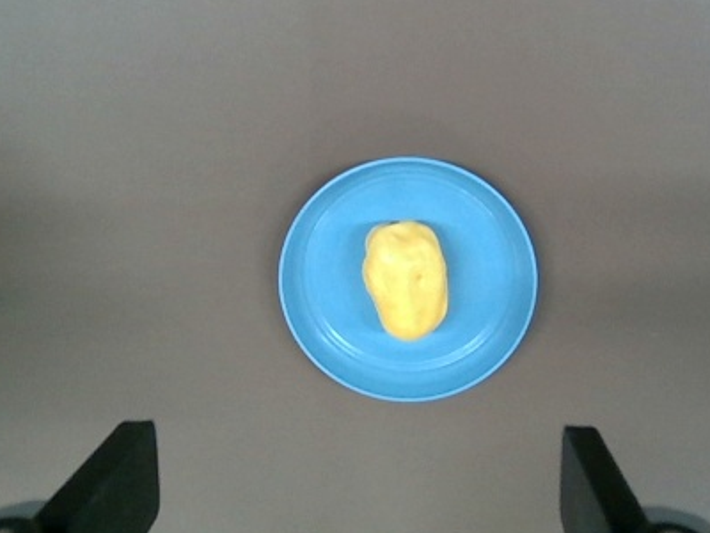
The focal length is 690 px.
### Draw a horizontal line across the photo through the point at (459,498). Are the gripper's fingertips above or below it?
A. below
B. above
B

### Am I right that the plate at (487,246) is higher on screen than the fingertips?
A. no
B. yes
B

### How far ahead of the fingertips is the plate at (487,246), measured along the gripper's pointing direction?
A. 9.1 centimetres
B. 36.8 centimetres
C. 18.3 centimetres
B

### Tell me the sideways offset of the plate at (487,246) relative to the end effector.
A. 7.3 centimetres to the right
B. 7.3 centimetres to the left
A

